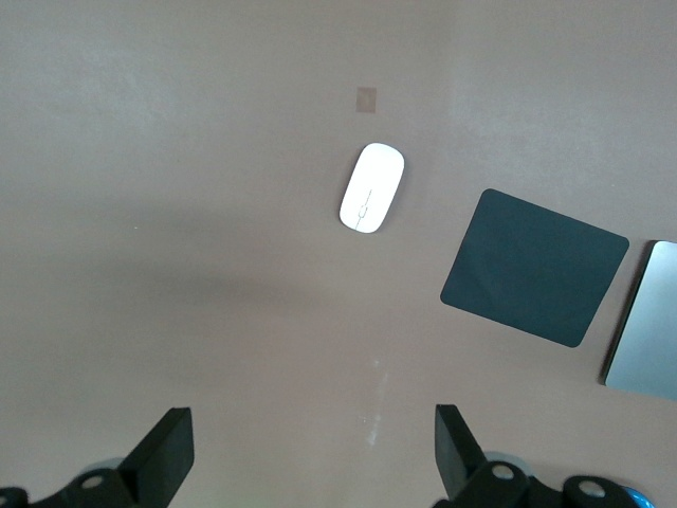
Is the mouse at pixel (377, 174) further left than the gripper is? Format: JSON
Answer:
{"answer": false}
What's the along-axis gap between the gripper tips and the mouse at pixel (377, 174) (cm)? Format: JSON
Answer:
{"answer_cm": 36.5}
